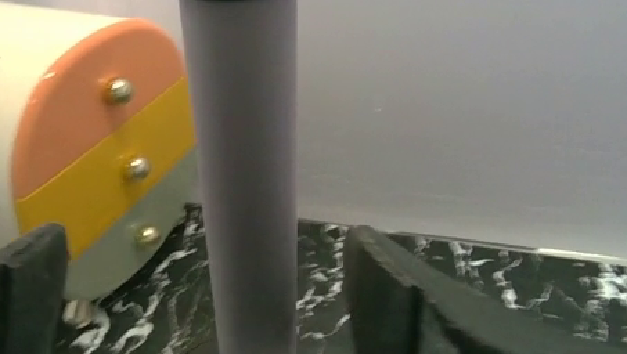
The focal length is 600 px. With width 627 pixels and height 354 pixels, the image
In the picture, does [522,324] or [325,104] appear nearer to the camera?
[522,324]

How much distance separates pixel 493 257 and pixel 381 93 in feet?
0.647

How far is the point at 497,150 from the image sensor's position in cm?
59.6

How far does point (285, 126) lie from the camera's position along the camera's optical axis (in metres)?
0.107

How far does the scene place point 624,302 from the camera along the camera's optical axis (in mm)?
580

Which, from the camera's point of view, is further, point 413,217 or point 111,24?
point 413,217

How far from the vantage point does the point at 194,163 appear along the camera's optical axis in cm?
60.6

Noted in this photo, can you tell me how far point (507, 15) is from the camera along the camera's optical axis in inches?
20.76

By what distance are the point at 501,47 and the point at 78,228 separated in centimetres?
38.9

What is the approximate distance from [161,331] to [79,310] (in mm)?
75

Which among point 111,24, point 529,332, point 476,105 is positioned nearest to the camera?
point 529,332

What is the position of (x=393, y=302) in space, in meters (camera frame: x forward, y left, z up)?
(0.110, -0.014, -0.022)

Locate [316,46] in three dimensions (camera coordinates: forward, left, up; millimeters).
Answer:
(570, -1, 123)

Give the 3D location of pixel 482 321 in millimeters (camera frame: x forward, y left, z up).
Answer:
(88, -23, -20)

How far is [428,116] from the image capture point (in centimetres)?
59.0

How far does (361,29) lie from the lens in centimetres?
55.4

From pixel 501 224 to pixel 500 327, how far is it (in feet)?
1.891

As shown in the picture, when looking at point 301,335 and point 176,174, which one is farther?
point 176,174

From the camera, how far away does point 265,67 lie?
97 mm

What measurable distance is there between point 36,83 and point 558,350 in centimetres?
39.9

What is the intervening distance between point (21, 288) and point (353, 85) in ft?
1.619

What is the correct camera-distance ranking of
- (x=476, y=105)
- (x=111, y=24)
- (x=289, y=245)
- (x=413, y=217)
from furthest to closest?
(x=413, y=217)
(x=476, y=105)
(x=111, y=24)
(x=289, y=245)

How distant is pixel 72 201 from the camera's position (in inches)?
17.54
